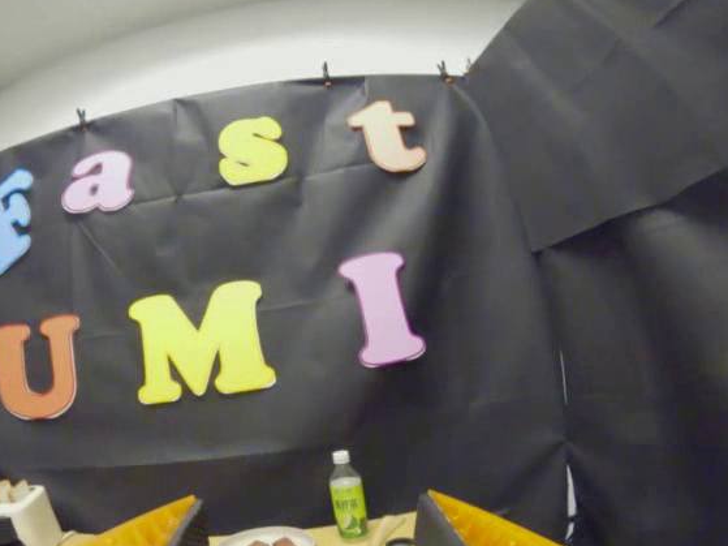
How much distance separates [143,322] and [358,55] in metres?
1.283

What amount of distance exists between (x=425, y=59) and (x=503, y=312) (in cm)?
106.3

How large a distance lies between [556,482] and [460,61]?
155.0cm

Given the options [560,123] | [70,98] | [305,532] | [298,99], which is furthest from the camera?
[70,98]

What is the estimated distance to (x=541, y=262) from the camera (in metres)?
1.032

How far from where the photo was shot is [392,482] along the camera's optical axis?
88.9cm

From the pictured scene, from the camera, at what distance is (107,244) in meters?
0.953

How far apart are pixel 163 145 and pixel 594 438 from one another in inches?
56.58

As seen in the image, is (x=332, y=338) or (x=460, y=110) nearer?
(x=332, y=338)

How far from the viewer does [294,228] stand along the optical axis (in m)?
1.055

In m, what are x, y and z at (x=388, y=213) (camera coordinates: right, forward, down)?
(0.067, 1.075, -0.177)

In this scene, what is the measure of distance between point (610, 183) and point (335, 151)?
2.346 ft

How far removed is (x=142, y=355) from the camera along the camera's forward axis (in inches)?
35.35

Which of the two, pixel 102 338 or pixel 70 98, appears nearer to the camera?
pixel 102 338

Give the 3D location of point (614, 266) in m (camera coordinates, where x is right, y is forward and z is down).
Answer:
(0.544, 0.787, -0.040)

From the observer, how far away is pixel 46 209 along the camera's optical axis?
3.081ft

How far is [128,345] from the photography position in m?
0.897

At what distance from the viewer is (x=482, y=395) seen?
968mm

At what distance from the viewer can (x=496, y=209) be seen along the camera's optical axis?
108.5 centimetres

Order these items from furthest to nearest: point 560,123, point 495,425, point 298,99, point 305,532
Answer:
point 298,99, point 495,425, point 560,123, point 305,532

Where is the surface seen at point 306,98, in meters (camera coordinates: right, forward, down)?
(-0.150, 1.168, -0.613)

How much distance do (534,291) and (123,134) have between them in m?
1.259
